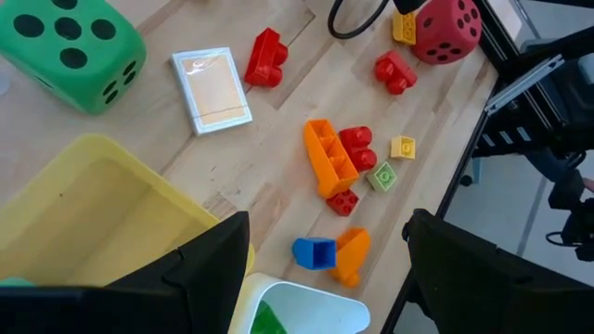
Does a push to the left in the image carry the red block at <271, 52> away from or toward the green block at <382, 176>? Away from
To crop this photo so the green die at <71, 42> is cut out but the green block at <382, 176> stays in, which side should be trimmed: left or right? Left
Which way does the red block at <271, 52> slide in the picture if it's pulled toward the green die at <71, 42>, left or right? Left
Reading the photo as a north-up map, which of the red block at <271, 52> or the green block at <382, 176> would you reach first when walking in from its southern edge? The green block
